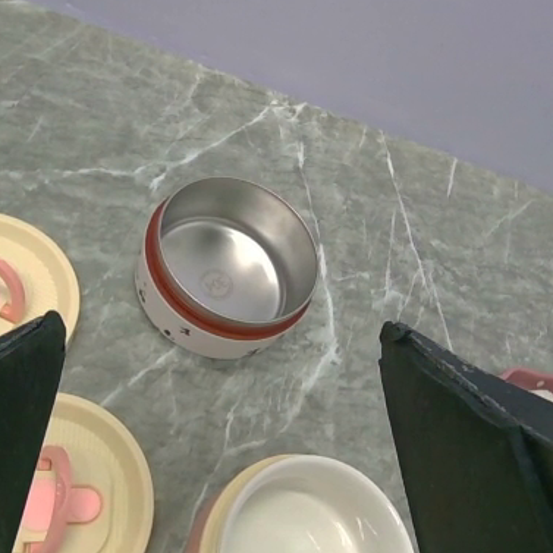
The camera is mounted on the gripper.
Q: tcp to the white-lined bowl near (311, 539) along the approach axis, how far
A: 0.005 metres
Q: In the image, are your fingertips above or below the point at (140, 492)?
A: above
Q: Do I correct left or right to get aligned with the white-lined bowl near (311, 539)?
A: right
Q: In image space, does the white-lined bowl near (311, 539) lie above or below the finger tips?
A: below
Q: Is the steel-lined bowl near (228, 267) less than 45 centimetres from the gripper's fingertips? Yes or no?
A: yes
